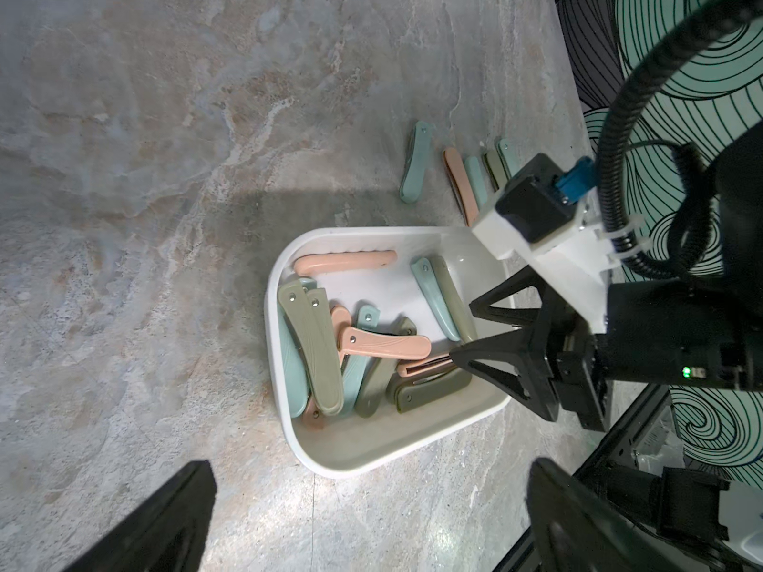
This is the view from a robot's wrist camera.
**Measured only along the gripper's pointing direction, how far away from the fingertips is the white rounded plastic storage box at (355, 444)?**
11 cm ahead.

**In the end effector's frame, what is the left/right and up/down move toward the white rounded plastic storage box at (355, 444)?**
Shift 1 cm to the left and 12 cm down.

